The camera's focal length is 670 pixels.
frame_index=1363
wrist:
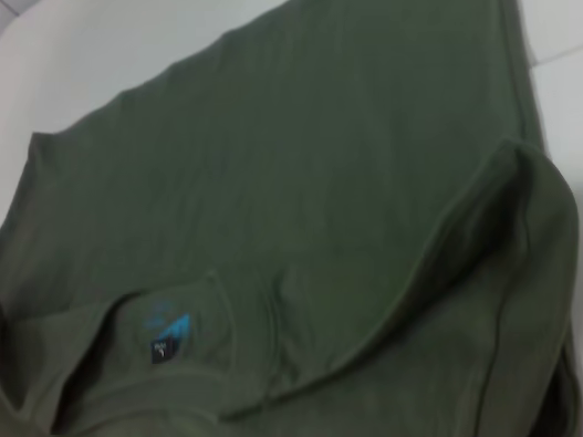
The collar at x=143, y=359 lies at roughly 16.2 inches from the camera.
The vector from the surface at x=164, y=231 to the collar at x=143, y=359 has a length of 4.0 inches.
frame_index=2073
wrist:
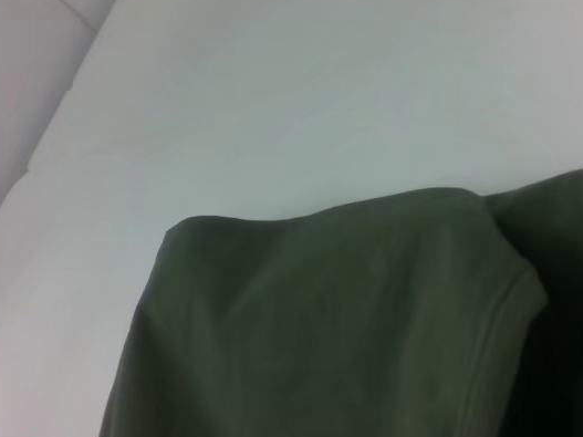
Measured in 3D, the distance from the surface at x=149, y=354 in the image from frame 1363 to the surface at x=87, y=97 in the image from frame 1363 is 15.8 inches.
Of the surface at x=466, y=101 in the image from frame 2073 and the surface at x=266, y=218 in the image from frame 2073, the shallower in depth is the surface at x=466, y=101 in the image from frame 2073.
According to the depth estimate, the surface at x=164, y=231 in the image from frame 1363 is 18.9 inches from the camera.
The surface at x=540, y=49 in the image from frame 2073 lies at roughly 12.2 inches from the camera.
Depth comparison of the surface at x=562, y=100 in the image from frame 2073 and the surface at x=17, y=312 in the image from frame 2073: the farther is the surface at x=17, y=312 in the image from frame 2073.
